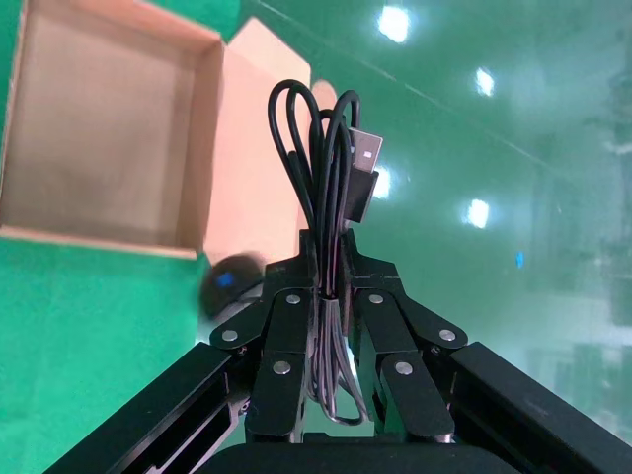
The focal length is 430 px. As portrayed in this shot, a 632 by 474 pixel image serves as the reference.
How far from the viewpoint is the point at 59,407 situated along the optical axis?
382mm

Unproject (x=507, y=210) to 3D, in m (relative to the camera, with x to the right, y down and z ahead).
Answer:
(0.380, -0.052, 0.870)

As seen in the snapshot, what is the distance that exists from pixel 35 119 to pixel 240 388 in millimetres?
383

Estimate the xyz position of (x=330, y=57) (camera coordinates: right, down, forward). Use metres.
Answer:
(0.019, -0.244, 0.589)

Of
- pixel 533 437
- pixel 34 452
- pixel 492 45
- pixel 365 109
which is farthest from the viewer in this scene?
pixel 492 45

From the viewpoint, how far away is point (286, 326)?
0.104m

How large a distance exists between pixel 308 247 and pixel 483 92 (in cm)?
79.3

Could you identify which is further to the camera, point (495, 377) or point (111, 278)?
point (111, 278)

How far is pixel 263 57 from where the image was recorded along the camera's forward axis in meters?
0.517

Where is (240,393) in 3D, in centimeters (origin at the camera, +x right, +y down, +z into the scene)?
(-1.8, 3.7, 10.0)

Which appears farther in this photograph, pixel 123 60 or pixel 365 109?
pixel 365 109

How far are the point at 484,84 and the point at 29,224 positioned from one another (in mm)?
779

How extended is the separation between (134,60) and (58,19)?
0.071 m

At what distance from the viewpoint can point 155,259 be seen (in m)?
0.434

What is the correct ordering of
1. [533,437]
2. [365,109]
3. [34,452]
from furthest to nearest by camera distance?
[365,109], [34,452], [533,437]

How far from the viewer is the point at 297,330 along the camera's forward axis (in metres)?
0.103

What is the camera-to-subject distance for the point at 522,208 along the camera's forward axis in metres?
0.910

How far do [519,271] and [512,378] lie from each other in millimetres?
898

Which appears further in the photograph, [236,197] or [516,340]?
[516,340]

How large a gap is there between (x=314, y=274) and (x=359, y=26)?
588mm

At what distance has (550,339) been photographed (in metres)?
0.983

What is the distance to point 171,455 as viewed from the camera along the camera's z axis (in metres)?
0.080

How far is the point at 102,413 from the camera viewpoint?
0.404 metres
